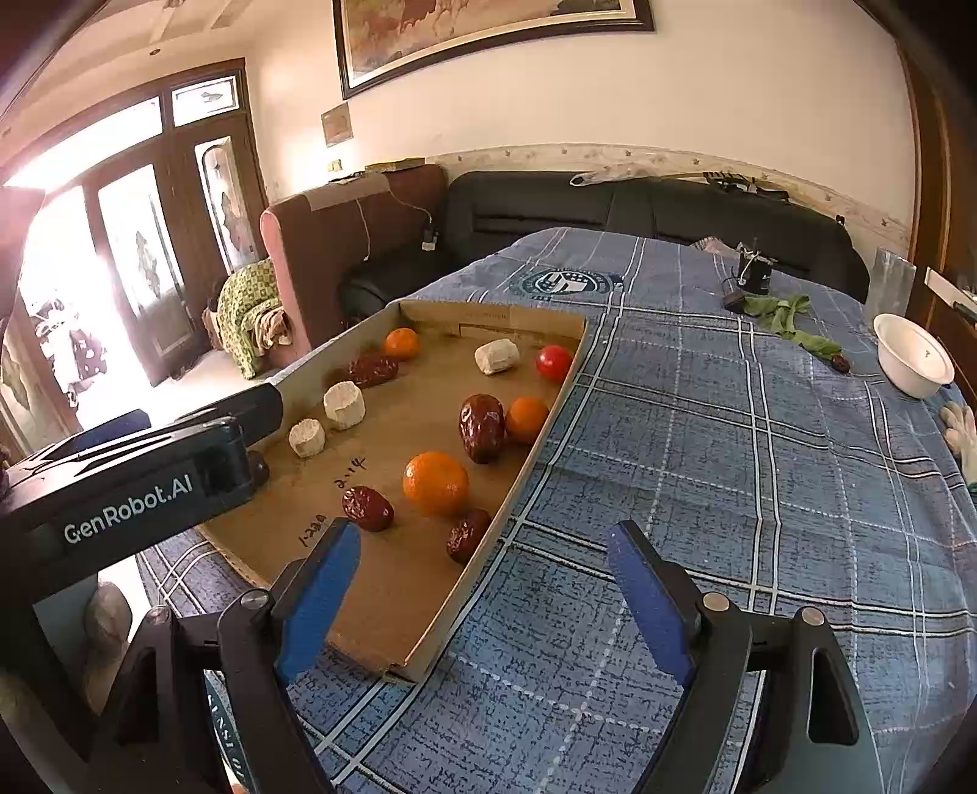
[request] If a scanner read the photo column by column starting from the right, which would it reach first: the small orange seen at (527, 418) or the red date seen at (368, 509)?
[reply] The small orange
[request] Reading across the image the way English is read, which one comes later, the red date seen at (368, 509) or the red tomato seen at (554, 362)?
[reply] The red tomato
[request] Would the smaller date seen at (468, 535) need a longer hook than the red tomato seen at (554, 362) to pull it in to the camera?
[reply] No
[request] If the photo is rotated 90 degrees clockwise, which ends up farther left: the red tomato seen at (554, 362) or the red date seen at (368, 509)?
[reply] The red date
